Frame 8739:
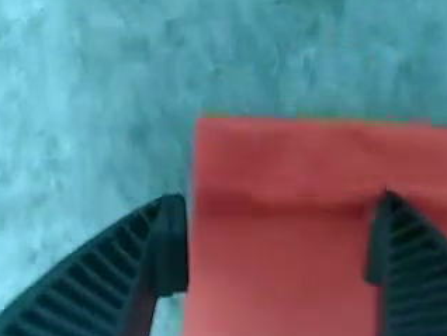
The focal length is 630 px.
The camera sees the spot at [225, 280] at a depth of 0.128 m.
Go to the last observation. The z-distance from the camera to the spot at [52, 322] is 0.094 m.
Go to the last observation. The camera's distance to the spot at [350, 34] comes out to 0.124 m.
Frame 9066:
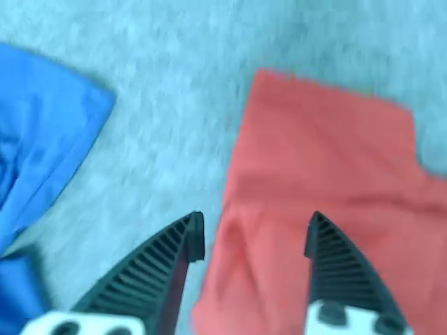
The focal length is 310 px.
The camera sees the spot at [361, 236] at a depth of 0.212 m.
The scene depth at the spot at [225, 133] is 0.219 m.
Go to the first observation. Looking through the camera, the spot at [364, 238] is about 0.125 m away.
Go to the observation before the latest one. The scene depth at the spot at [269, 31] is 0.125 m.
